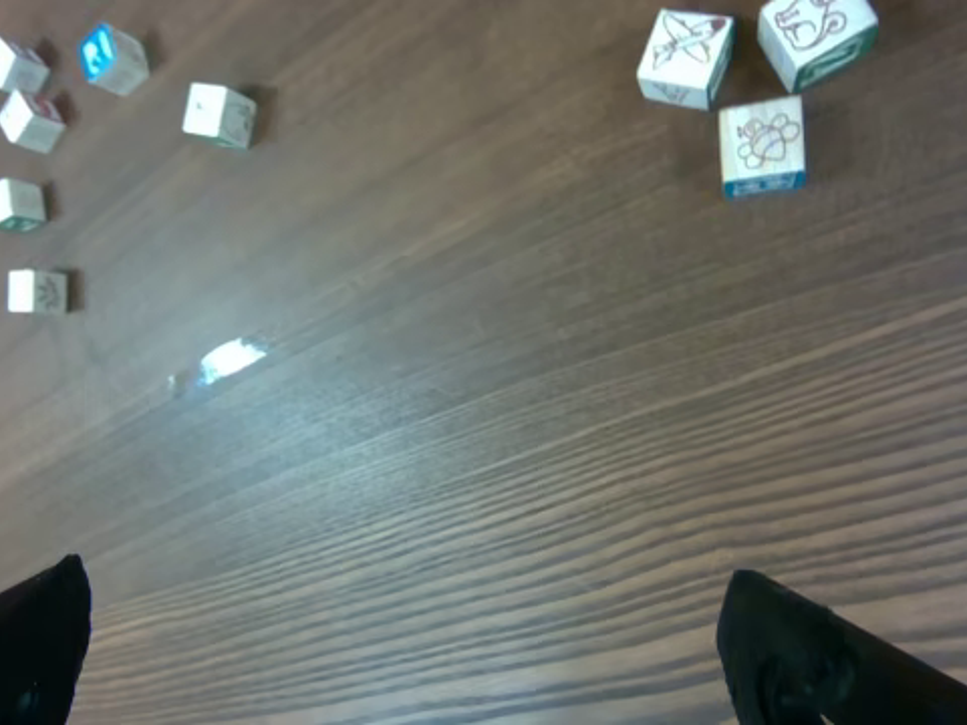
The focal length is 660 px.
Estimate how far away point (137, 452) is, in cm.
47.2
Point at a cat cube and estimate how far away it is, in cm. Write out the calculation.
Position in the image: (689, 41)
Edge pixels: (648, 50), (727, 66)
Size in pixels = sqrt((727 - 648)**2 + (66 - 50)**2) = 81 px
Real size ~ 3.3 cm
Depth = focal length * real size / size in pixels = 660 * 3.3 / 81 = 26.9 cm
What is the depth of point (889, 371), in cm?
27.0
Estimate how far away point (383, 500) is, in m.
0.38
